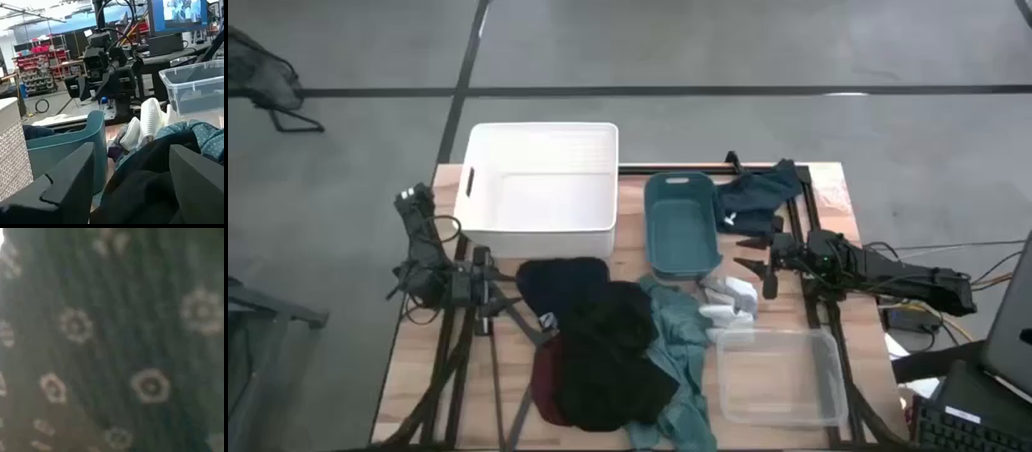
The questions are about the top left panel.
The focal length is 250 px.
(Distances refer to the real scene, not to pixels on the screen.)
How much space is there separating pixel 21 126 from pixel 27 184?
0.07m

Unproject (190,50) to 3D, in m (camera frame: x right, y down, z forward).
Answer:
(0.382, -0.297, 1.196)

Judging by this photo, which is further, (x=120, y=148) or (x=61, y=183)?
(x=120, y=148)

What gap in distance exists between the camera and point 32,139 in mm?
528

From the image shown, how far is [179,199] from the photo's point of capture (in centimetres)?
9.5

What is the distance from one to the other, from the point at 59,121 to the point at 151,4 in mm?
589

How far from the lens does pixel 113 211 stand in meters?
0.26

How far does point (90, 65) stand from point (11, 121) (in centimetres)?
37.6

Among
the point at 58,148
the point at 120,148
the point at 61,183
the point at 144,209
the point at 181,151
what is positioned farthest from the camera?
the point at 120,148

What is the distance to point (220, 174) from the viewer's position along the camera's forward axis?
7.5 cm

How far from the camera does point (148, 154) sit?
357 mm

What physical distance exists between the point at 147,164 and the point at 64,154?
0.14 metres

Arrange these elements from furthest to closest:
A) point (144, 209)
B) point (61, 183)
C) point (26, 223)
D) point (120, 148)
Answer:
point (120, 148) → point (144, 209) → point (61, 183) → point (26, 223)

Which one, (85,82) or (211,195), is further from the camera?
(85,82)

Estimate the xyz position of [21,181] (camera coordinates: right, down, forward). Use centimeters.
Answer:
(-10.4, 8.0, 28.3)

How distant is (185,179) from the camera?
8.9cm

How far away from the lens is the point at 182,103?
554mm

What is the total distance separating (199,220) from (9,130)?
23.4 centimetres

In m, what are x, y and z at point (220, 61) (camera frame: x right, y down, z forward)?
(0.306, -0.143, 0.696)

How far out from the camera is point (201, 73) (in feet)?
2.34

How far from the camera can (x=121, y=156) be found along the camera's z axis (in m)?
0.52

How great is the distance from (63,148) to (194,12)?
3.645ft

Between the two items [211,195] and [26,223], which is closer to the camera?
[26,223]
